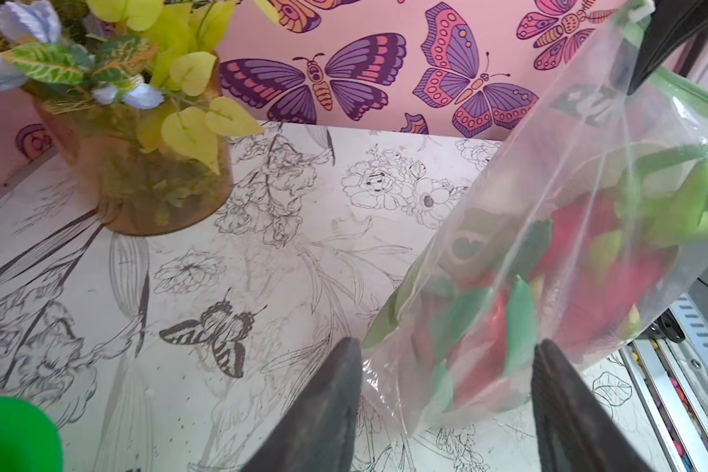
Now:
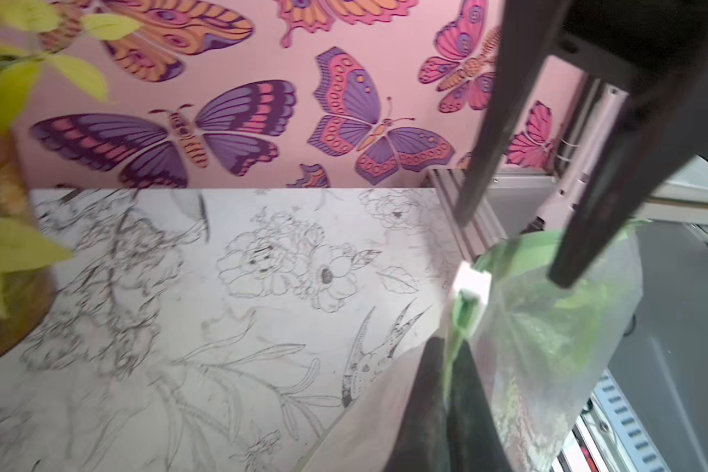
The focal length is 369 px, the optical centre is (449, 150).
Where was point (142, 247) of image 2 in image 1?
[287, 163]
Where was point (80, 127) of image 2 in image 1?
[244, 70]
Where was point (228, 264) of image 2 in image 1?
[350, 182]
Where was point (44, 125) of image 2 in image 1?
[221, 67]
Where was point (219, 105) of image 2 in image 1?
[344, 55]
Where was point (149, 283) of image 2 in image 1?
[293, 188]
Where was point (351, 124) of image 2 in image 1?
[451, 77]
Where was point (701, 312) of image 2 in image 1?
out of view
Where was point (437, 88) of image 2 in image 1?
[534, 45]
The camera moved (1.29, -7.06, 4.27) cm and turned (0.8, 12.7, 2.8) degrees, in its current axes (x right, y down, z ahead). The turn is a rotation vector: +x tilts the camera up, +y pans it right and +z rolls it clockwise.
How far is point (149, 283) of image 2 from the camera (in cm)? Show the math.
In image 1: (293, 188)
Lens distortion: small, but non-square pixels can throw off triangulation
Depth by eye ~ 41.5 cm
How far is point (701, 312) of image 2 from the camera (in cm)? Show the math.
In image 1: out of view, so can't triangulate
Depth by eye ~ 57.7 cm
